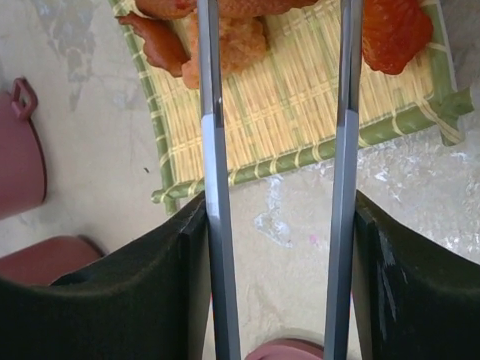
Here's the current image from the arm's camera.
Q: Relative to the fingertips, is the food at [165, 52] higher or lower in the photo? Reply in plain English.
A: In the photo, the food at [165, 52] appears higher than the fingertips.
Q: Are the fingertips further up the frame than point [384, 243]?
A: Yes.
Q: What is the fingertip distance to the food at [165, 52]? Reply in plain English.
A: 15.7 cm in a straight line.
